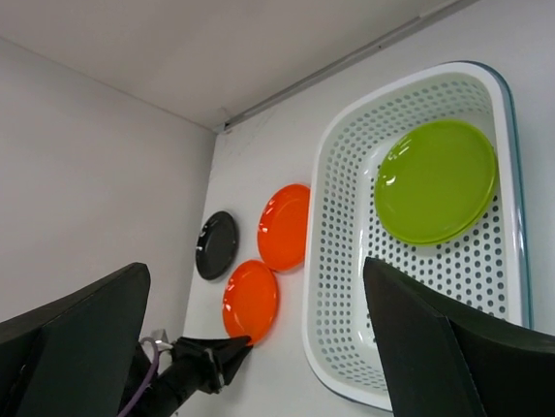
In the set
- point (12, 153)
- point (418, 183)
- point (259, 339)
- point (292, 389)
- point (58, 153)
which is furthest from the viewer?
point (58, 153)

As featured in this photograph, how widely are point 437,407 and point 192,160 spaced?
95.0 centimetres

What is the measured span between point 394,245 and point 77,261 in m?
0.63

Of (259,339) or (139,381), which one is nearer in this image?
(139,381)

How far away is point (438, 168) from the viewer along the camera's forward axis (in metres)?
0.46

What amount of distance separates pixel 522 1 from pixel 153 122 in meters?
0.76

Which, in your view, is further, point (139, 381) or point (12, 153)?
point (12, 153)

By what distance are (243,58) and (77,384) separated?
727mm

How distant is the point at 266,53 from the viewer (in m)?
0.72

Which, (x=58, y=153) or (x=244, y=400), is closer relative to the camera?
(x=244, y=400)

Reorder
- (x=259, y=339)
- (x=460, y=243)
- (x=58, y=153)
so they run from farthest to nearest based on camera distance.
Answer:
(x=58, y=153), (x=259, y=339), (x=460, y=243)

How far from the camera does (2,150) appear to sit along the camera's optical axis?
2.349ft

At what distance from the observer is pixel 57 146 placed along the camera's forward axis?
78.1 centimetres

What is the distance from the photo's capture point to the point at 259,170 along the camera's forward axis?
787mm

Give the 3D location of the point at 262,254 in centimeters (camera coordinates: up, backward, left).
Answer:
(-8.2, -68.1, 2.6)

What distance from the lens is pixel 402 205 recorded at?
478mm

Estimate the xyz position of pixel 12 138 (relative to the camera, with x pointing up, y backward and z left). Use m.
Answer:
(0.137, -0.730, 0.516)

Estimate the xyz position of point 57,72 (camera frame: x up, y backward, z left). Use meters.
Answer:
(0.291, -0.808, 0.470)

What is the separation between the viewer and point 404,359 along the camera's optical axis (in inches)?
4.15

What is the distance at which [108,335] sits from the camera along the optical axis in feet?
0.36

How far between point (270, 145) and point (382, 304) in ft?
2.22

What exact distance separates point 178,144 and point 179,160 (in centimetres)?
4.0

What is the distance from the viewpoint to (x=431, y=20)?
0.56 m
